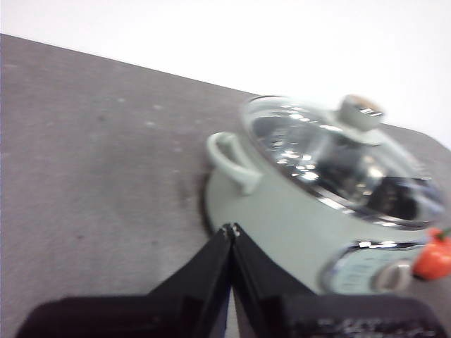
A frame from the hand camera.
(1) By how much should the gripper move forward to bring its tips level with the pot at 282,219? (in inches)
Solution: 5.5 inches
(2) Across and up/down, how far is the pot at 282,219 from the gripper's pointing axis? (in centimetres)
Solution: right by 4.7 centimetres; down by 7.1 centimetres
